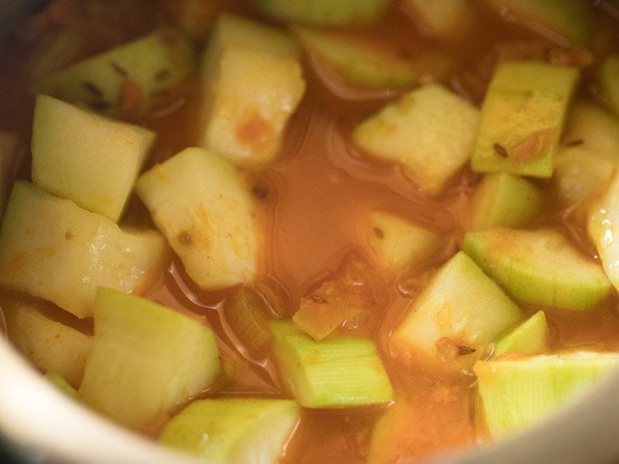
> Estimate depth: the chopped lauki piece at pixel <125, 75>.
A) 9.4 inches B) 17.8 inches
A
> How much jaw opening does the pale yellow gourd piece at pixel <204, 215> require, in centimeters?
1.8 centimeters.
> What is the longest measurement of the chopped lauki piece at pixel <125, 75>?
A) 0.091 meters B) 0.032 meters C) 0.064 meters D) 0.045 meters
B
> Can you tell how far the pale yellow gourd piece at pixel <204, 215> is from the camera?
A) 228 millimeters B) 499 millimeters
A
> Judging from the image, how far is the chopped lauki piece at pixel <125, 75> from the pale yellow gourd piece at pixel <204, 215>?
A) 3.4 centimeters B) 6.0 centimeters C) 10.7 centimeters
A
